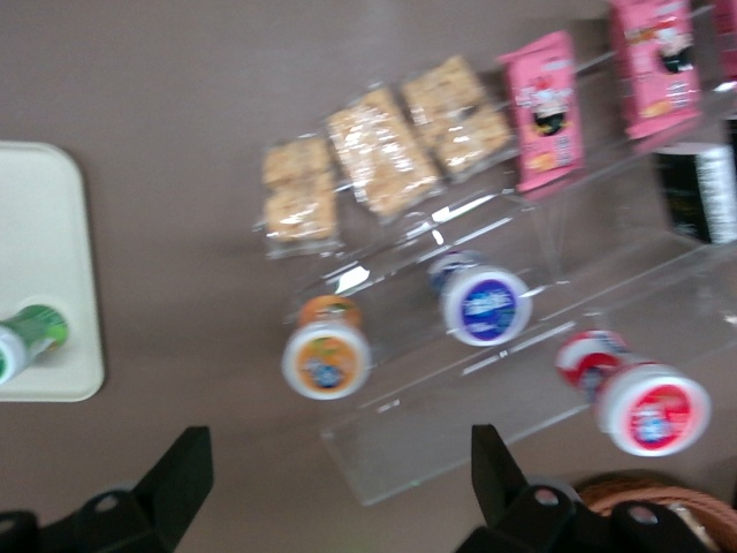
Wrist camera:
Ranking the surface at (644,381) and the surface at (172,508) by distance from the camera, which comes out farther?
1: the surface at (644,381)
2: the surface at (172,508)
1: the surface at (644,381)
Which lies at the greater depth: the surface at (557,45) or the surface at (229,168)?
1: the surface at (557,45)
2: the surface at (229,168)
2: the surface at (229,168)
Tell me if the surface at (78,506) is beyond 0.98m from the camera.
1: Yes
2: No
2: No
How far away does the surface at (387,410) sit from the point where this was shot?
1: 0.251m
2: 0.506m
2: 0.506m
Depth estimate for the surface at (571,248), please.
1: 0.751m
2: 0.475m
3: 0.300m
2: 0.475m
